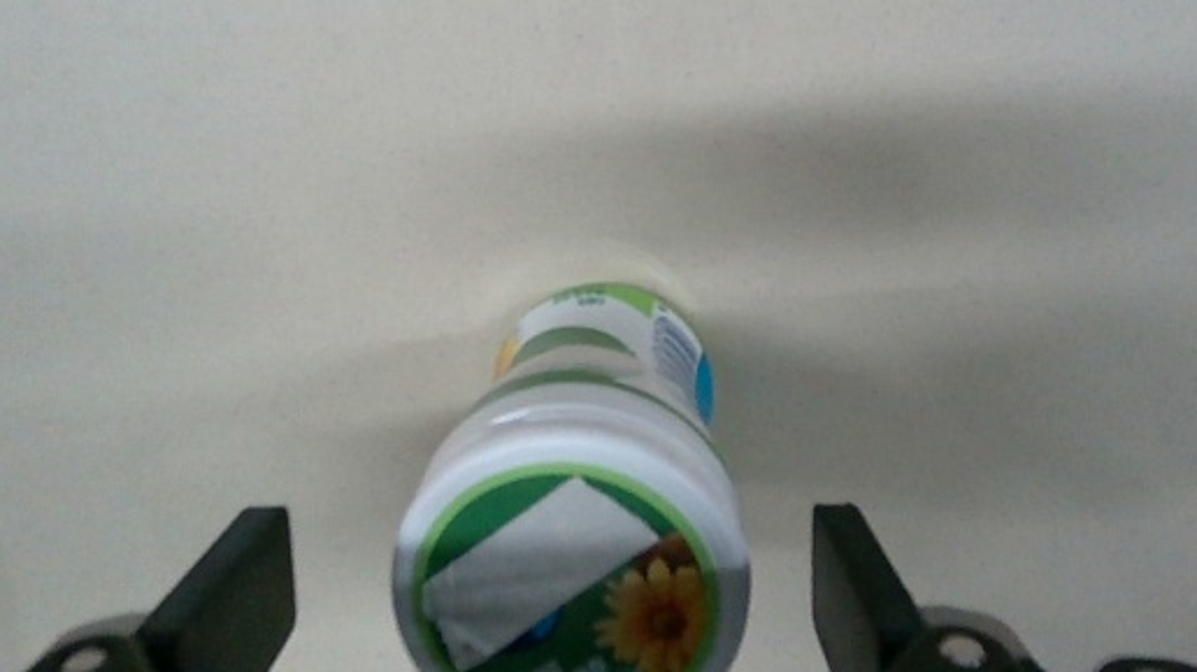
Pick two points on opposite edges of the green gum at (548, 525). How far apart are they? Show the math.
Physical size ≈ 4.8 cm
Edge pixels: (393, 559), (732, 487)
Apparent size = √((732 - 393)² + (559 - 487)²) = 347 px
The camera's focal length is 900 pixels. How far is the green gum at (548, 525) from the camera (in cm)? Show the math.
Depth = focal length × physical size / apparent size = 900 × 4.8 / 347 = 12.4 cm
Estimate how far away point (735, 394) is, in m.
0.218
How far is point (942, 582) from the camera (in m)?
0.224
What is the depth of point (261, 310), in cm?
22.0
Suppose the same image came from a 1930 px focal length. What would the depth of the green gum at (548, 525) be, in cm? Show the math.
Depth = focal length × physical size / apparent size = 1930 × 4.8 / 347 = 26.7 cm
